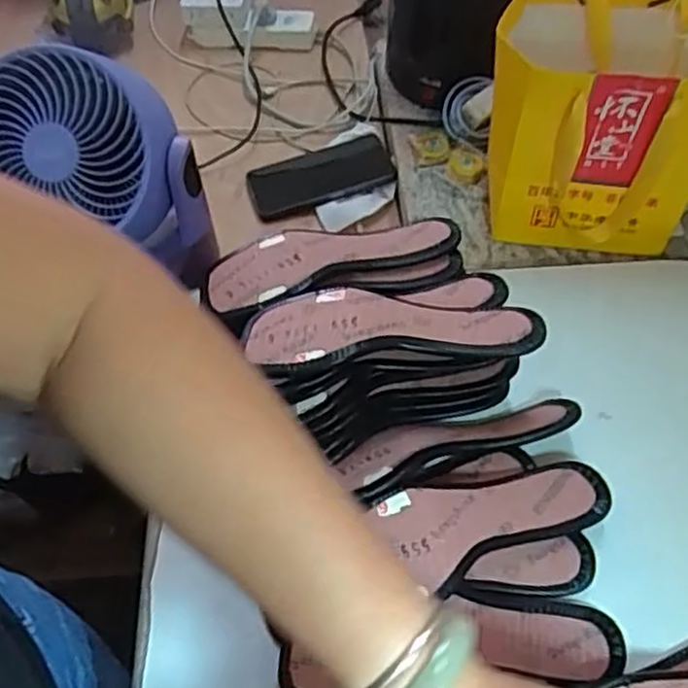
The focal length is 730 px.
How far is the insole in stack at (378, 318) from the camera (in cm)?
54.7
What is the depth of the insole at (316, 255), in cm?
61.5
